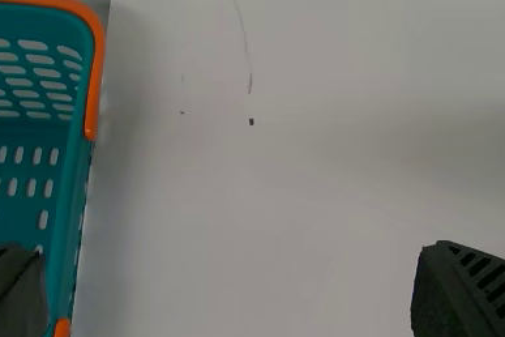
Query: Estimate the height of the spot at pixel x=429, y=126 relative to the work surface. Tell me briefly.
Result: Measured up from the work surface, the spot at pixel x=429, y=126 is at 0 mm.
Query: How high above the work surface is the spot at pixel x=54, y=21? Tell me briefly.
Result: Measured up from the work surface, the spot at pixel x=54, y=21 is at 35 mm.
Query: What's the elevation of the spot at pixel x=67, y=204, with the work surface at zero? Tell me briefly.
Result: Relative to the work surface, the height of the spot at pixel x=67, y=204 is 66 mm.
